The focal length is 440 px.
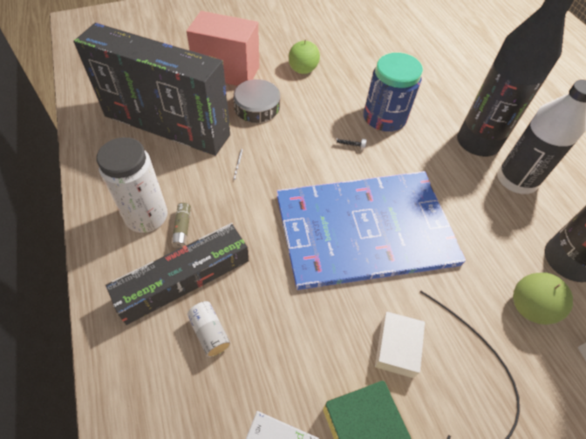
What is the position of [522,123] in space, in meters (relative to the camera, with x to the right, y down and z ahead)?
(0.411, -0.173, 0.806)

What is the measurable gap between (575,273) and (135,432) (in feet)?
1.99

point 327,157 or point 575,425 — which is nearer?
point 575,425

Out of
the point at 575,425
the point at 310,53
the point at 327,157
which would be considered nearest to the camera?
the point at 575,425

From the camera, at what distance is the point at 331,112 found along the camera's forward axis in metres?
0.80

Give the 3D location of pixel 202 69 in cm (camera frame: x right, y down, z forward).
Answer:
(-13.0, -21.6, 61.9)

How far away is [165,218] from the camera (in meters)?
0.65

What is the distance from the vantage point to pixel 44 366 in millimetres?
722

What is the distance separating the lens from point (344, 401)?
0.49 m

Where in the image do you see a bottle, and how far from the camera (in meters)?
[548, 139], 0.624 meters

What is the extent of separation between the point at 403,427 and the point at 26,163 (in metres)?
0.87

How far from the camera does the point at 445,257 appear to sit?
0.63 meters

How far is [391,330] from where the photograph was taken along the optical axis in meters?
0.55

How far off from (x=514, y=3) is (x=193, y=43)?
749 millimetres

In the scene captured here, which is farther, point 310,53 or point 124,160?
point 310,53

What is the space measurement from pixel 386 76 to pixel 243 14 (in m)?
0.44

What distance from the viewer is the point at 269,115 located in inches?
30.28

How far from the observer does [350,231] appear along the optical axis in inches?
25.38

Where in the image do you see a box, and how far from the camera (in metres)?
(227, 43), 0.761 metres

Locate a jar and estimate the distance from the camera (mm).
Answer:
(132, 184), 546 mm
